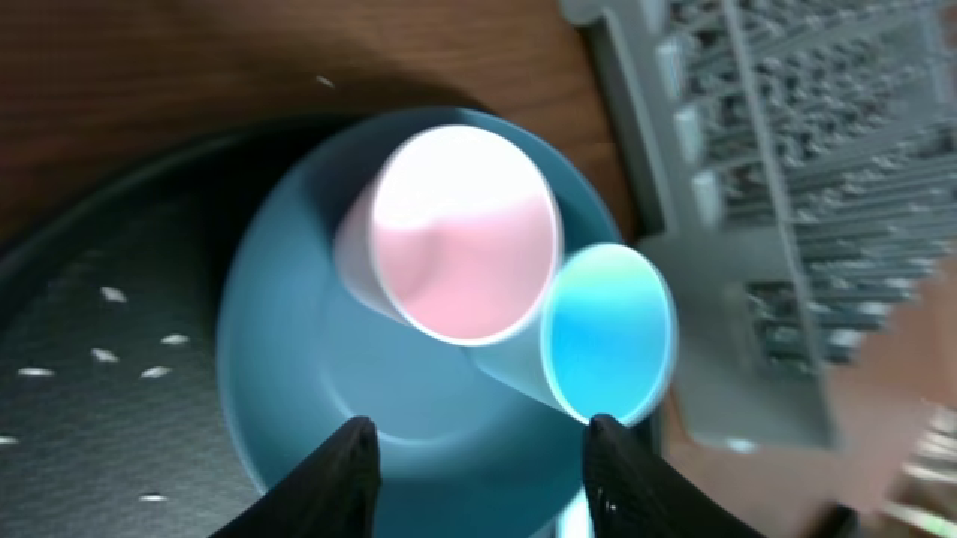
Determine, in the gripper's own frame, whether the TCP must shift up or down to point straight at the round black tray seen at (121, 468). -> It's down in the gripper's frame.
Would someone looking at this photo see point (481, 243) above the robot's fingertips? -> Yes.
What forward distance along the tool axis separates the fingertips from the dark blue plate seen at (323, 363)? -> 11.2 centimeters from the fingertips.
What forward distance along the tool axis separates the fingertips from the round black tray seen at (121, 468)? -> 6.1 centimeters from the fingertips.
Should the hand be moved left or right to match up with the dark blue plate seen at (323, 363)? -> I'd say left.
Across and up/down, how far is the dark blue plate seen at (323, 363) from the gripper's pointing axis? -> Shift 7.3 centimeters left and 6.6 centimeters down.
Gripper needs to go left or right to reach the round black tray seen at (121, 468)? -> Pretty sure it's left.
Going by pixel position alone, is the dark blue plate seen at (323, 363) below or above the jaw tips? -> In the frame, the dark blue plate seen at (323, 363) is above the jaw tips.
